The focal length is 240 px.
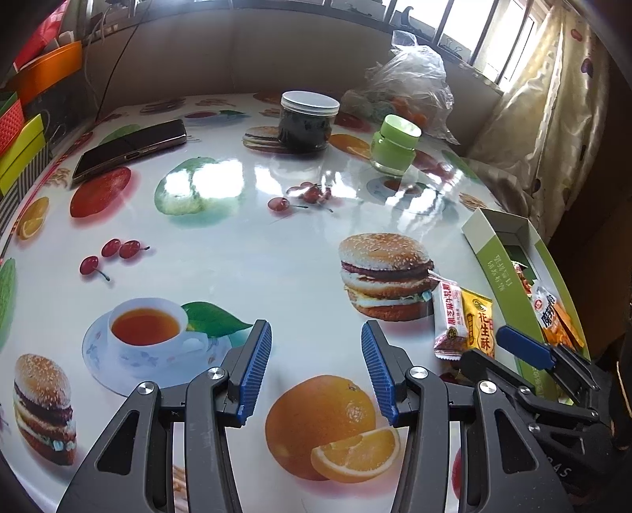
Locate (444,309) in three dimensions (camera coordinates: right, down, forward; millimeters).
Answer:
(92, 31, 153)

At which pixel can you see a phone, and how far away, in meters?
(130,148), 0.205 meters

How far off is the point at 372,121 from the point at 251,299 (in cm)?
40.6

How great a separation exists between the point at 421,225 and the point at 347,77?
0.406 meters

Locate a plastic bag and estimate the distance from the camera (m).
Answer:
(403,87), 0.327 m

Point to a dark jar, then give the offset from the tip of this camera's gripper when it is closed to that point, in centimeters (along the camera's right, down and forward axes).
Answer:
(308, 122), offset (-0.6, -19.7, 11.1)

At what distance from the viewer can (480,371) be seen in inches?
4.11

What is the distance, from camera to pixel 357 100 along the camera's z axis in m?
0.366

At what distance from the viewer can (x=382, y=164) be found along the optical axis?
26.7cm

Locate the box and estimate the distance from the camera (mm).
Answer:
(494, 264), 194 mm

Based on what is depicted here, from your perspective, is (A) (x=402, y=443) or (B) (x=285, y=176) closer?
(A) (x=402, y=443)

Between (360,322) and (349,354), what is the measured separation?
0.91 inches

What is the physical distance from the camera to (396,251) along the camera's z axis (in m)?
0.199

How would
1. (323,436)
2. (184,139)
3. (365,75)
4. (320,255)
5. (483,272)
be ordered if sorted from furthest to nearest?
(365,75)
(184,139)
(483,272)
(320,255)
(323,436)

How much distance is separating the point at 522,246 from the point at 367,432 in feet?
1.106

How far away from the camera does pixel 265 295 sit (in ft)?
0.499

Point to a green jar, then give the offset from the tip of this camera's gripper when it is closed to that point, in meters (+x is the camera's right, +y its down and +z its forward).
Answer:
(395,144), offset (0.093, -0.173, 0.112)

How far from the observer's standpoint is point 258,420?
10.8 centimetres

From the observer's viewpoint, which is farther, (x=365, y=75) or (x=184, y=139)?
(x=365, y=75)

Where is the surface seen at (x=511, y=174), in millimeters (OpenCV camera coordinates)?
(574, -265, 495)

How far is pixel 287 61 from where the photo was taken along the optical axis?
36.0 cm

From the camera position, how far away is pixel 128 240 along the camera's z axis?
0.151 metres
